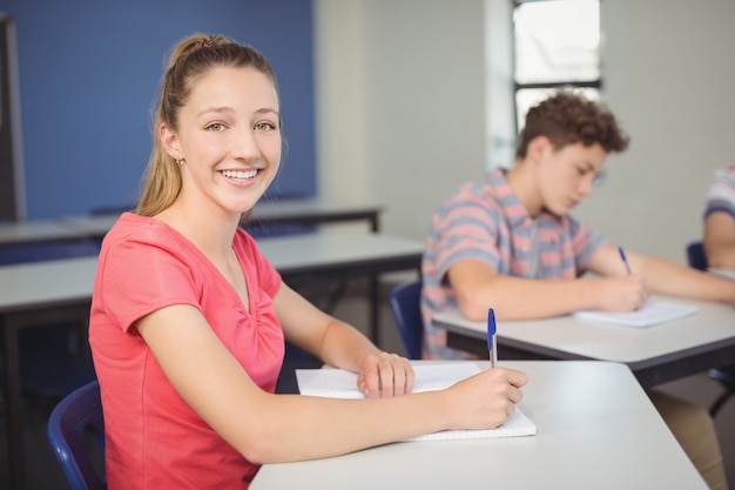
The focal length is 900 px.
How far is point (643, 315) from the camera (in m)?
2.162
